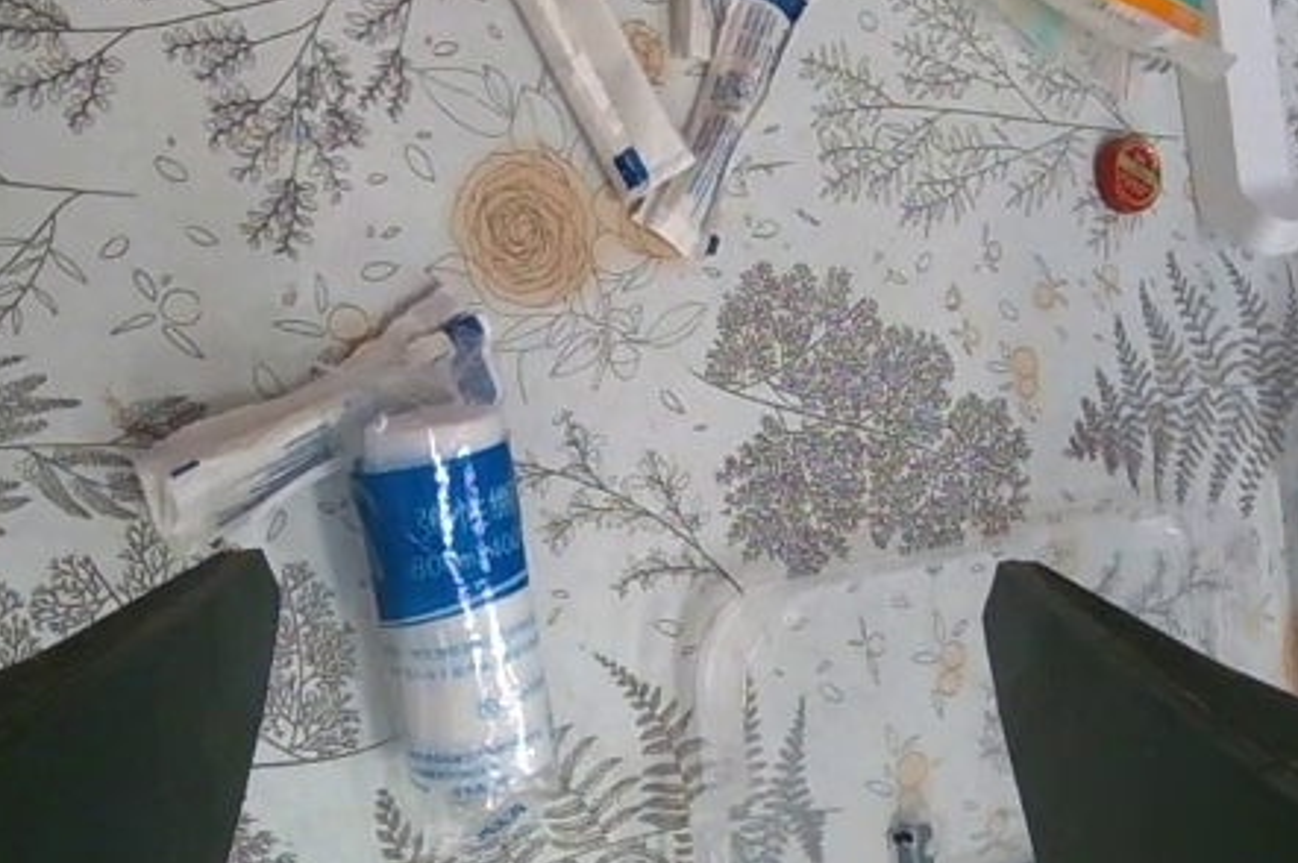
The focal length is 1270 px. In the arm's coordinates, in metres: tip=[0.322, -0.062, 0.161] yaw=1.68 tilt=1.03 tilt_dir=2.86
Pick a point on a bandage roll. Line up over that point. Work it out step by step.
Bandage roll: pixel (433, 471)
Going straight down, the gripper lands at: (269, 528)
Offset right in the image ≈ 0.024 m
Offset up in the image ≈ 0.013 m
Image right, in the arm's axes = (cos(yaw), sin(yaw)) = (cos(1.68), sin(1.68)) = (-0.109, 0.994)
Image up, in the arm's axes = (-sin(yaw), cos(yaw)) = (-0.994, -0.109)
Move = offset right × image right + offset up × image up = 0.024 × (-0.109, 0.994) + 0.013 × (-0.994, -0.109) = (-0.016, 0.022) m
New position = tip + move = (0.322, -0.062) + (-0.016, 0.022) = (0.306, -0.040) m
Distance to move = √((-0.016)² + 0.022²) = 0.027 m
Lined up before the move (within 0.02 m)? 0.027 ≥ 0.02, so no
